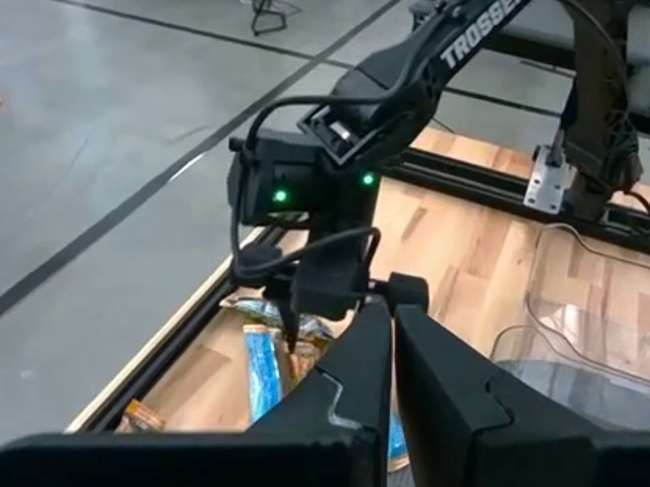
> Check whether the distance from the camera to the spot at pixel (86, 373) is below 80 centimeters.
no
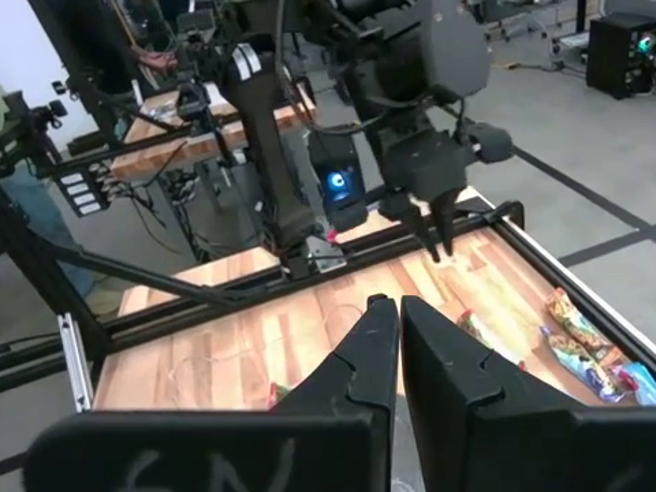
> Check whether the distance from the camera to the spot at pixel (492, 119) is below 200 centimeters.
no
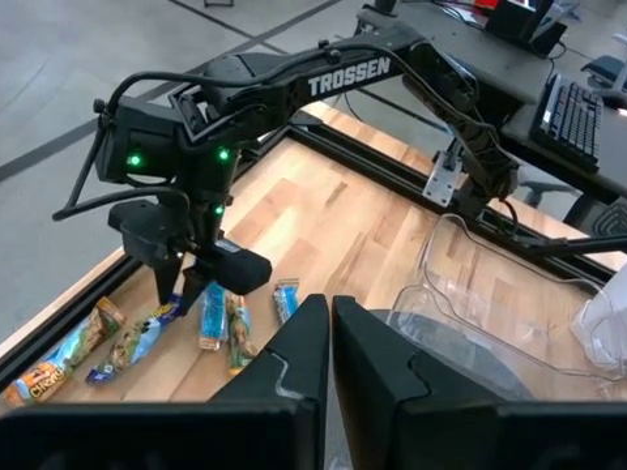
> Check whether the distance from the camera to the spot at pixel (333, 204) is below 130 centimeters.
yes
